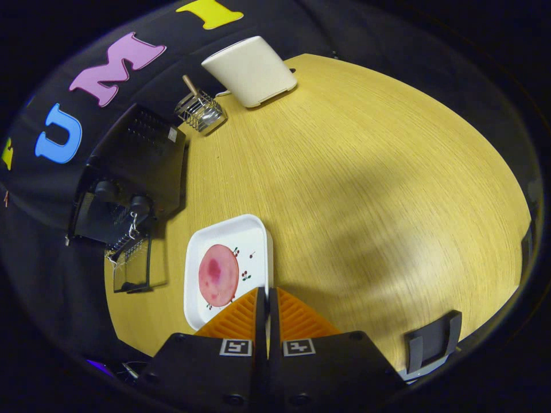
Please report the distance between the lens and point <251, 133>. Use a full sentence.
The estimated depth of point <251, 133> from the camera is 0.306 meters.
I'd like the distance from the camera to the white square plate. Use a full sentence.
The white square plate appears at a camera distance of 0.209 meters.
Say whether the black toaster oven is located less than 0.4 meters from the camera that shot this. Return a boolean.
True
